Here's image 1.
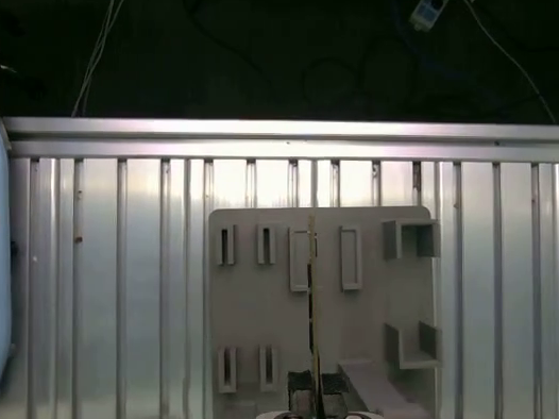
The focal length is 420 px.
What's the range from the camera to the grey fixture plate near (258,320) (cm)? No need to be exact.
38 centimeters
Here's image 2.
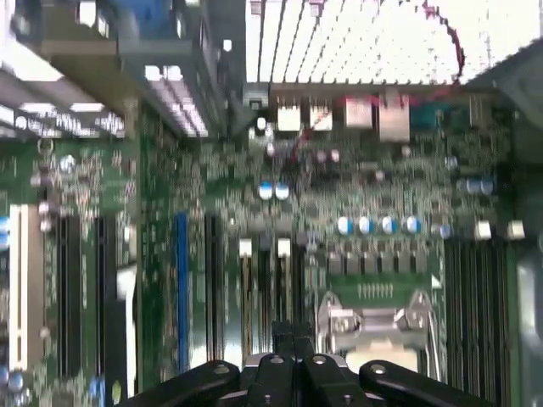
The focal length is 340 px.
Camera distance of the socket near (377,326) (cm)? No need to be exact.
20 centimeters
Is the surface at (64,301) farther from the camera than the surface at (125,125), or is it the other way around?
The surface at (64,301)
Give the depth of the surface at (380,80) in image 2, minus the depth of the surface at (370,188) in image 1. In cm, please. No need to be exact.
-24 centimeters
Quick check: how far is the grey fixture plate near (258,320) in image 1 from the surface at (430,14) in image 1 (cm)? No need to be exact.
124 centimeters
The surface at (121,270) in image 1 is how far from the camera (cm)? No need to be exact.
39 centimeters
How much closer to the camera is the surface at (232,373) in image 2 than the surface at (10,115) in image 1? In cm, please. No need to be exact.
112 centimeters
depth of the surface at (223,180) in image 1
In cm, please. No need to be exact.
40 centimeters
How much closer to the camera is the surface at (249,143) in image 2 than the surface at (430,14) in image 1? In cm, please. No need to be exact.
109 centimeters
